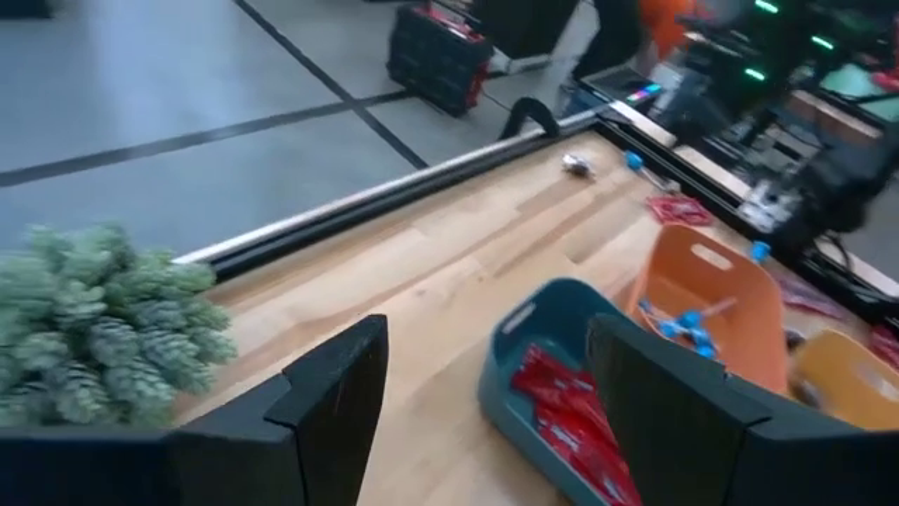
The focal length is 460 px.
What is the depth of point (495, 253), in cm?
53.6
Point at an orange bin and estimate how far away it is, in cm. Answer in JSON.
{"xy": [697, 276], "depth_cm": 56.5}
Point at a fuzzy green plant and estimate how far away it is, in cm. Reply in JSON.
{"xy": [114, 342], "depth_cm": 23.8}
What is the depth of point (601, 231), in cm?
62.6
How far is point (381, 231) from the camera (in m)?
0.509
